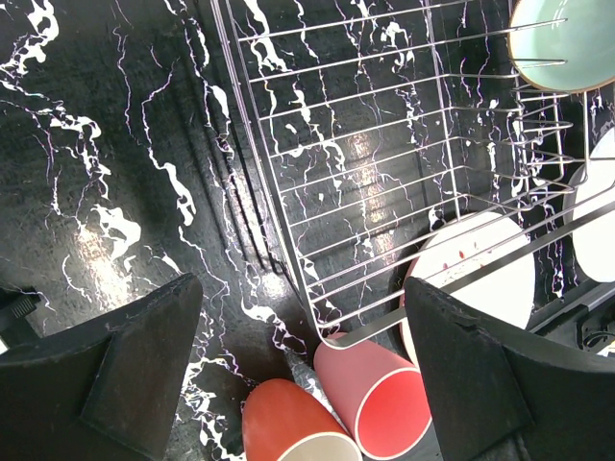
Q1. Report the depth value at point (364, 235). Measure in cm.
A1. Roughly 38.0 cm

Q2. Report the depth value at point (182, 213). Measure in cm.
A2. Roughly 30.7 cm

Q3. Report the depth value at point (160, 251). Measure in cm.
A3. Roughly 30.4 cm

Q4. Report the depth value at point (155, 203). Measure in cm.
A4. Roughly 29.7 cm

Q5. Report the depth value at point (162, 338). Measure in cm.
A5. Roughly 10.9 cm

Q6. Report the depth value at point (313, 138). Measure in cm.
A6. Roughly 34.2 cm

